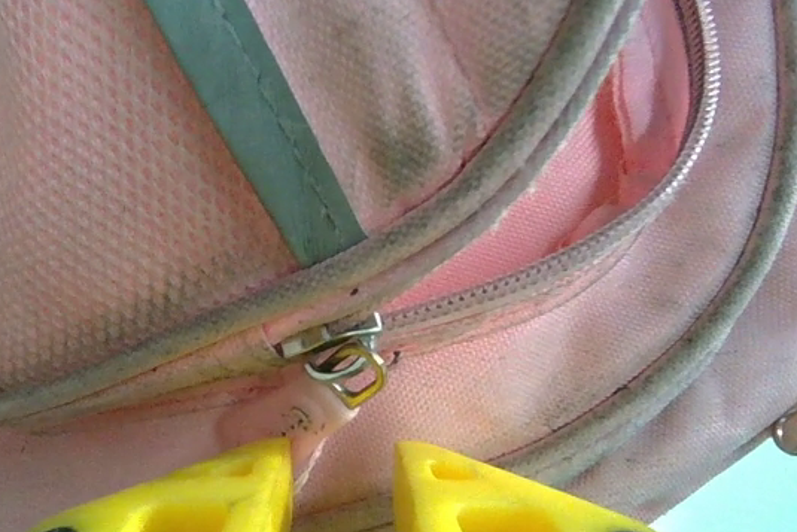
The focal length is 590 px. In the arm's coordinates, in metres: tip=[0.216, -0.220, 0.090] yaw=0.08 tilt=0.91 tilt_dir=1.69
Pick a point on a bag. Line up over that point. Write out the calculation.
Bag: at (183, 137)
Spot straight below the gripper: (341, 471)
Error right in the picture ≈ -0.018 m
Error up in the picture ≈ 0.036 m
Picture right, in the arm's axes = (cos(yaw), sin(yaw)) = (cos(0.08), sin(0.08)) = (0.997, 0.080)
Picture up, in the arm's axes = (-sin(yaw), cos(yaw)) = (-0.080, 0.997)
Move = error right · picture right + error up · picture up = -0.018 · (0.997, 0.080) + 0.036 · (-0.080, 0.997) = (-0.021, 0.034) m
Target = tip + move = (0.216, -0.220) + (-0.021, 0.034) = (0.195, -0.186) m
Distance to move = √((-0.021)² + 0.034²) = 0.040 m
Lined up before moving (within 0.02 m)? 0.040 ≥ 0.02, so no
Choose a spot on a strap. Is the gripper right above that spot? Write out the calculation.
Strap: at (264, 119)
Spot straight below the gripper: (341, 471)
Error right in the picture ≈ -0.008 m
Error up in the picture ≈ 0.036 m
Picture right, in the arm's axes = (cos(yaw), sin(yaw)) = (cos(0.08), sin(0.08)) = (0.997, 0.080)
Picture up, in the arm's axes = (-sin(yaw), cos(yaw)) = (-0.080, 0.997)
Move = error right · picture right + error up · picture up = -0.008 · (0.997, 0.080) + 0.036 · (-0.080, 0.997) = (-0.011, 0.035) m
Target = tip + move = (0.216, -0.220) + (-0.011, 0.035) = (0.205, -0.185) m
Distance to move = √((-0.011)² + 0.035²) = 0.037 m
Lined up (within 0.02 m)? 0.037 ≥ 0.02, so no
